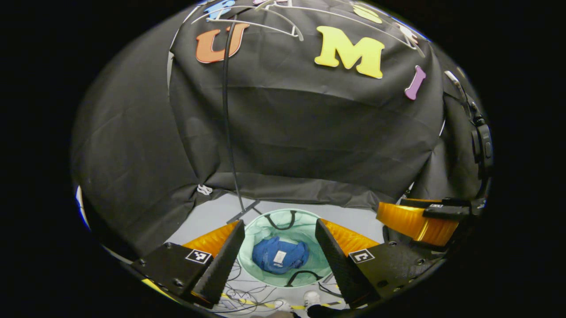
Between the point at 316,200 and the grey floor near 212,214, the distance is 31.4 inches.
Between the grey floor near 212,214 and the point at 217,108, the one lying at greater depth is the grey floor near 212,214.
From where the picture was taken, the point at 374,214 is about 39.9 inches away.
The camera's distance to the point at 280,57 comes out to 17.5 inches.
